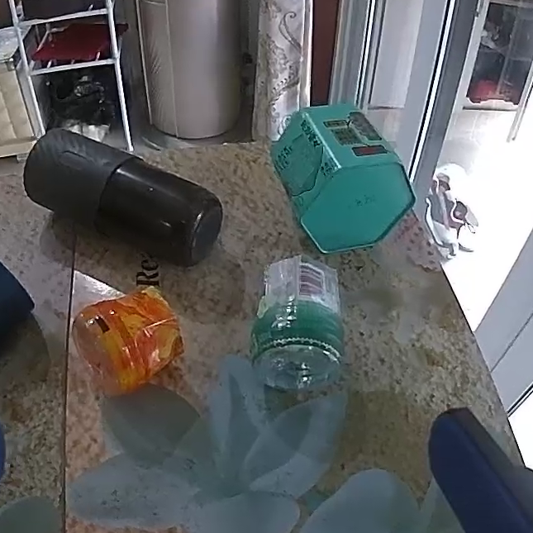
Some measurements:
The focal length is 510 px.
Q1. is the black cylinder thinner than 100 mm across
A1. Yep.

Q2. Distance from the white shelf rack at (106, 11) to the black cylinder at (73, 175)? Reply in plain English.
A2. distance from the black cylinder at (73, 175) to the white shelf rack at (106, 11) is roughly 1236 mm

